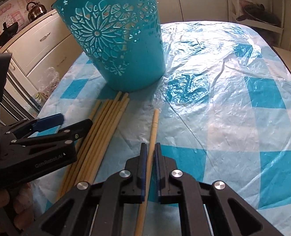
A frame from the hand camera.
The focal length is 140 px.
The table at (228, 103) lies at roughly 0.135 m from the camera.
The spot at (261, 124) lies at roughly 0.107 m from the camera.
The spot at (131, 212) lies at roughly 0.100 m from the camera.
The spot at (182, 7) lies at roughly 0.746 m from the camera.
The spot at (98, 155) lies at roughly 0.140 m from the camera.
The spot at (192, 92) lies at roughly 0.160 m from the camera.
